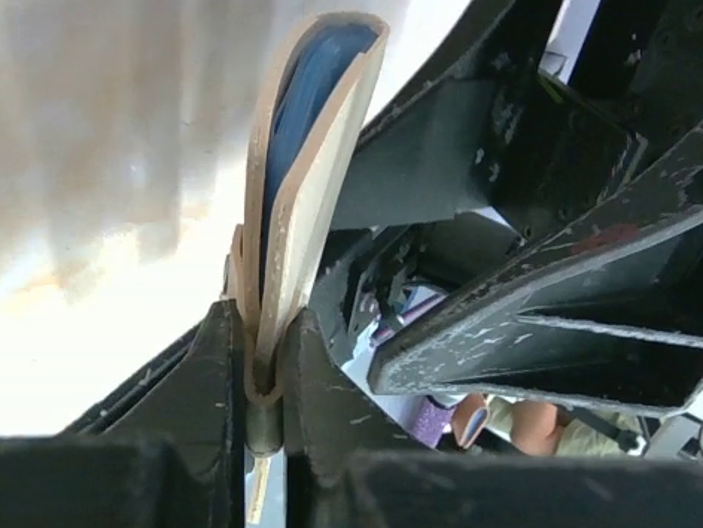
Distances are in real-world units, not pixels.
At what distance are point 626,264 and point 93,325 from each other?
14.9cm

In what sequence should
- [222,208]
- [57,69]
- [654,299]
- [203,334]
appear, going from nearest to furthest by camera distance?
[203,334] < [57,69] < [654,299] < [222,208]

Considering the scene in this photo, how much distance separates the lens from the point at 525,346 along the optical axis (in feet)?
0.538

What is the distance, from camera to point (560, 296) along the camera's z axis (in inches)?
6.12

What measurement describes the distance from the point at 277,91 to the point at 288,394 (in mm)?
55

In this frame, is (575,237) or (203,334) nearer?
(203,334)

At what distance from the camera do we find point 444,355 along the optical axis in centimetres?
15.5

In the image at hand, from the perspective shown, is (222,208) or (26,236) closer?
(26,236)

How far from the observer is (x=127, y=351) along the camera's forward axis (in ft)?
0.715

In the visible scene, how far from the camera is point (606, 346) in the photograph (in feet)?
0.571

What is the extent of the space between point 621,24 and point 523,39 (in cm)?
2.6

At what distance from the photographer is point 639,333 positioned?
0.528ft

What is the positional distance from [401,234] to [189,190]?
22.3 cm

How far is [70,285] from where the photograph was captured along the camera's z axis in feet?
0.575

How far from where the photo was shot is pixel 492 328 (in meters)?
0.155

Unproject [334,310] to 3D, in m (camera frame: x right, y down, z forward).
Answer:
(-0.012, 0.028, 0.387)

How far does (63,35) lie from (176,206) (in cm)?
7.7

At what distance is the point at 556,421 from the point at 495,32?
1.355 meters

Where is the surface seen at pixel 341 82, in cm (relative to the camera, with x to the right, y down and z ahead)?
(-0.2, -3.4, 12.2)

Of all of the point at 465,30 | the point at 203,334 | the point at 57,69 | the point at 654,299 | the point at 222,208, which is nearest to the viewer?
the point at 203,334

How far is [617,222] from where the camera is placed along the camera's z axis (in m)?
0.142

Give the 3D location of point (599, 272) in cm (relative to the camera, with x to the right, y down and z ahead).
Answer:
(5.5, 0.2, 15.4)
